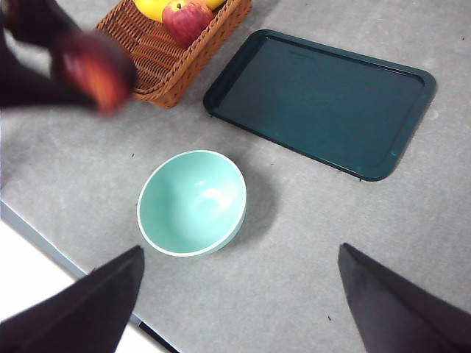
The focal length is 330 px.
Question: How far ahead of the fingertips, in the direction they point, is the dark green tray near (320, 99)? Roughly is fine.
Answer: Around 334 mm

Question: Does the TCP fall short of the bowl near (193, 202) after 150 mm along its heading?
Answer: Yes

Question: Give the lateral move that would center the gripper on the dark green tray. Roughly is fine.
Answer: Right: 103 mm

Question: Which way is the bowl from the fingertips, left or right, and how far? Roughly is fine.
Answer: Left: 60 mm

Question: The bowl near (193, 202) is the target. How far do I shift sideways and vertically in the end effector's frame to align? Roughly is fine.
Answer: Left: 60 mm, down: 107 mm

